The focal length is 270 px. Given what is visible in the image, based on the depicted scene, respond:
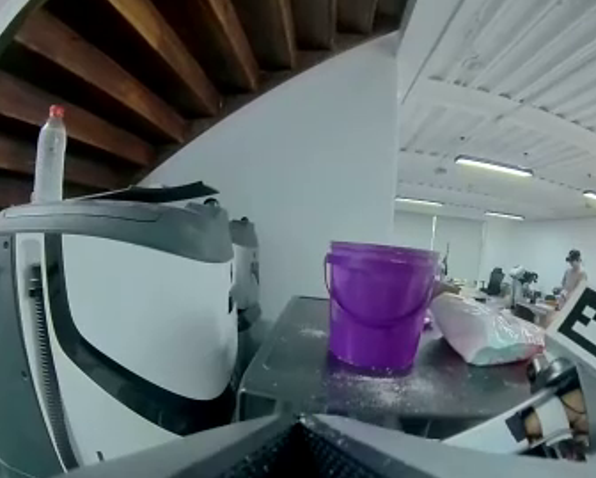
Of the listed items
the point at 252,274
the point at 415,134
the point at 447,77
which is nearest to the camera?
the point at 252,274

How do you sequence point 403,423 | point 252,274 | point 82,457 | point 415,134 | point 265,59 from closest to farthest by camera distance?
point 403,423 < point 82,457 < point 252,274 < point 265,59 < point 415,134

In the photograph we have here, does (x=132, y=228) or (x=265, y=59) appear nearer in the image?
(x=132, y=228)

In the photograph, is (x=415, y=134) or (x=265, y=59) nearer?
(x=265, y=59)

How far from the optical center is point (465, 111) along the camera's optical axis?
2.265 metres

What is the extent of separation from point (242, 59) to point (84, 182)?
109.9 centimetres

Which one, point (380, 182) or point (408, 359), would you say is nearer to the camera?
point (408, 359)

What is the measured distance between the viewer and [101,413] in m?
0.352

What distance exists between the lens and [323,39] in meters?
1.465

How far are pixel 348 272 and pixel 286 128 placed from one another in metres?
1.474

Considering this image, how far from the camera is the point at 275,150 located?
1.630 meters

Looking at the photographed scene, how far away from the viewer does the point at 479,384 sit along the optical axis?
0.904ft

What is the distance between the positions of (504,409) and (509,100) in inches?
119.49

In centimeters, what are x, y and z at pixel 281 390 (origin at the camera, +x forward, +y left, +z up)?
(25.7, 1.8, -16.0)

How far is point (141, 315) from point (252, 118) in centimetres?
149.9

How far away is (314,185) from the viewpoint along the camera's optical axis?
64.55 inches

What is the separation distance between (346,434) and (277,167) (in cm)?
164.2

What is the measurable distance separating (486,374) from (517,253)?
522.7 cm

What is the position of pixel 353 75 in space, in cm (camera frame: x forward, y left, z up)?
(160.8, -35.2, 104.8)

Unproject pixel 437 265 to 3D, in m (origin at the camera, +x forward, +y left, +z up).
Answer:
(0.331, -0.183, -0.031)

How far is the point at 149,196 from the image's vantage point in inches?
22.36

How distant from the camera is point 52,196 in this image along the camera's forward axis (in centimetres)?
47.4

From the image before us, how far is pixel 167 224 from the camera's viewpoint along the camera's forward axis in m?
0.449
